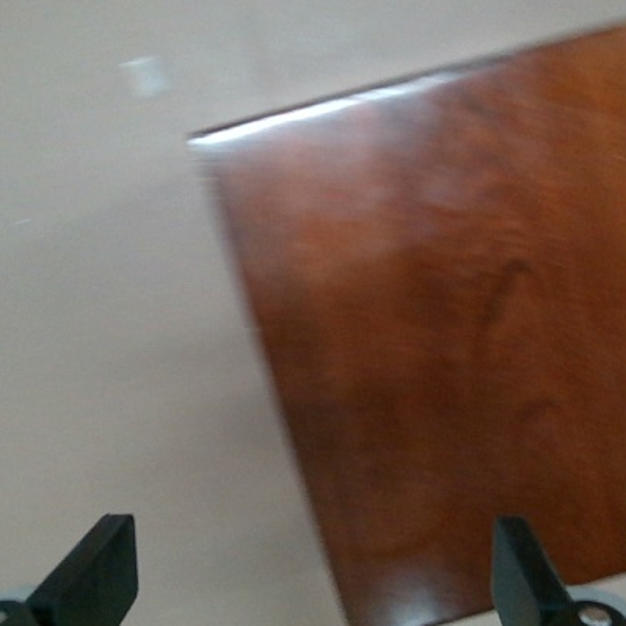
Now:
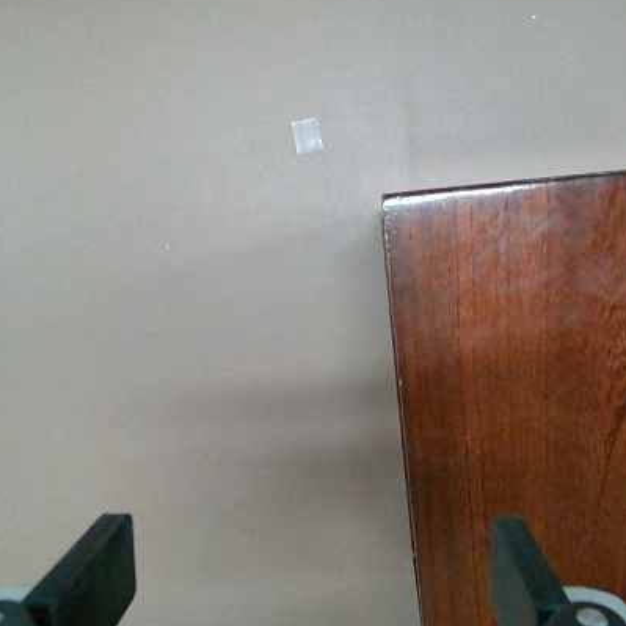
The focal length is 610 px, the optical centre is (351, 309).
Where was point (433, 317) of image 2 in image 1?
[275, 256]
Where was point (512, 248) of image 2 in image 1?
[344, 170]
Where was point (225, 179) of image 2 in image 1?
[67, 138]
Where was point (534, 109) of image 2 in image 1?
[384, 11]
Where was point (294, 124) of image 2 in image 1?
[130, 66]
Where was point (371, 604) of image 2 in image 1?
[307, 539]
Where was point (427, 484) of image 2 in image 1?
[302, 425]
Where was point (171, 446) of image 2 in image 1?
[75, 425]
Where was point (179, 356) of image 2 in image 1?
[62, 333]
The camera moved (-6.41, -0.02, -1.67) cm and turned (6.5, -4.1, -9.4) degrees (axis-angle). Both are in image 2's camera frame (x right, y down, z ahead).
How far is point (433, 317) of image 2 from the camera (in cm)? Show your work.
Match in image 1: (275, 256)
Lens distortion: small
Corrected for the turn = (275, 256) rotated by (-6.5, 4.1, 9.4) degrees = (323, 317)
Disparity in x = 323 - 433 = -110 px
Pixels from centre = 323 - 351 = -28 px
Depth = (focal length · move right - pixels from centre · move ahead) / disparity = (610 · (-6.41) - (-28) · (-1.67)) / (-110) = (-3910.1 - 46.76) / (-110) = -3956.86 / (-110) = 36.0 cm
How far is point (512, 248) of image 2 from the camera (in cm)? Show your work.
Match in image 1: (344, 170)
Lens distortion: small
Corrected for the turn = (344, 170) rotated by (-6.5, 4.1, 9.4) degrees = (404, 245)
Disparity in x = 404 - 512 = -108 px
Pixels from centre = 404 - 351 = 53 px
Depth = (focal length · move right - pixels from centre · move ahead) / disparity = (610 · (-6.41) - 53 · (-1.67)) / (-108) = (-3910.1 - (-88.51)) / (-108) = -3821.59 / (-108) = 35.4 cm
